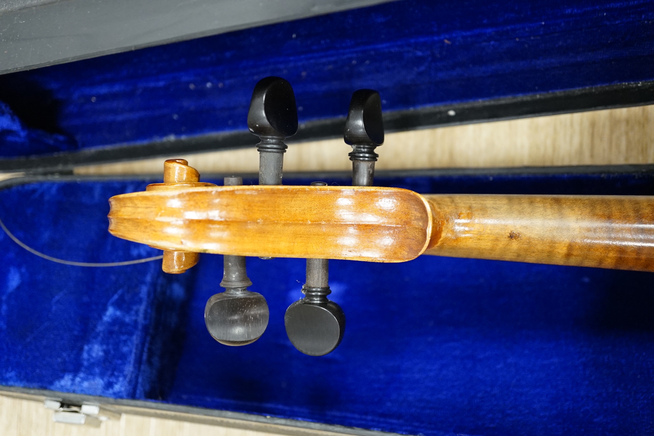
**Any idea how wide the black ebony tuning peg near (236, 302) is?**
2 cm

**Along whichever side is longest, how long is the black ebony tuning peg near (236, 302)?**
6 cm

